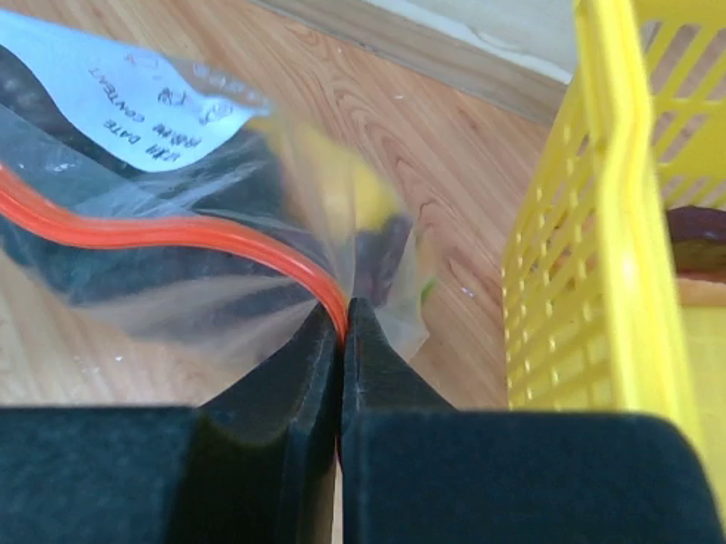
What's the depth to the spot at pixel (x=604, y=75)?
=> ~176 millimetres
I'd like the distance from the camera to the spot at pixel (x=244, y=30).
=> ~454 millimetres
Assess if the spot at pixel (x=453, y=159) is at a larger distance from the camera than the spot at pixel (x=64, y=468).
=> yes
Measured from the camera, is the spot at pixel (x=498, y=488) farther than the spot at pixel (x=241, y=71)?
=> no
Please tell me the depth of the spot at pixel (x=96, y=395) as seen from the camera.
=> ~356 millimetres
